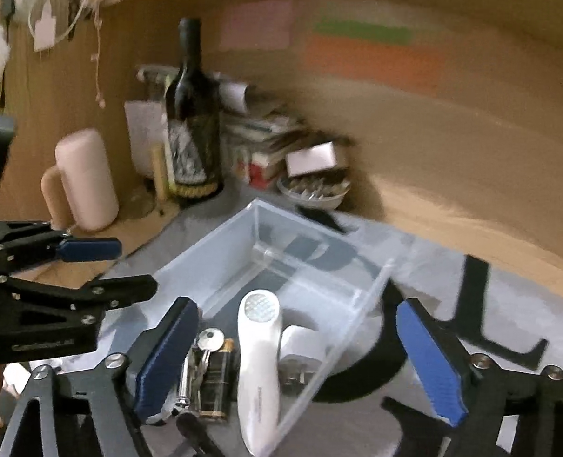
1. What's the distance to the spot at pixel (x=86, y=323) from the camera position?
109 millimeters
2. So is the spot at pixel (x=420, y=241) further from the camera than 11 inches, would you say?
Yes
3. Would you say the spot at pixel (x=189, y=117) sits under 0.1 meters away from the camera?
No
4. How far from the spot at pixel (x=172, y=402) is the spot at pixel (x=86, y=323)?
136 millimeters
